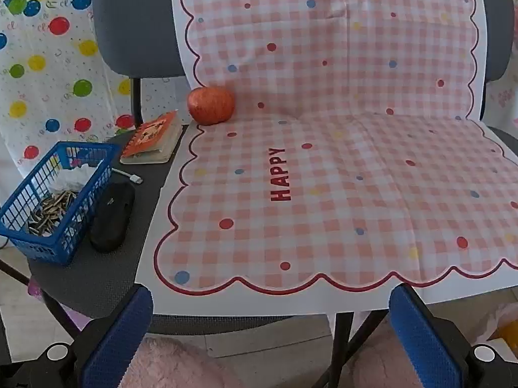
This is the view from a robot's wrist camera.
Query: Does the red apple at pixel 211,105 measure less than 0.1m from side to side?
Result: yes
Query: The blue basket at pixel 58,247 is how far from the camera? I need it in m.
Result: Approximately 0.255m.
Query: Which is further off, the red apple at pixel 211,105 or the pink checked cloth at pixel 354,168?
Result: The red apple is deeper.
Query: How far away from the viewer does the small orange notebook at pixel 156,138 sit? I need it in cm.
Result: Roughly 42.7cm from the viewpoint.
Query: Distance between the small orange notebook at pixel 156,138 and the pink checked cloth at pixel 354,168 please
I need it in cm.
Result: 28.4cm or so.
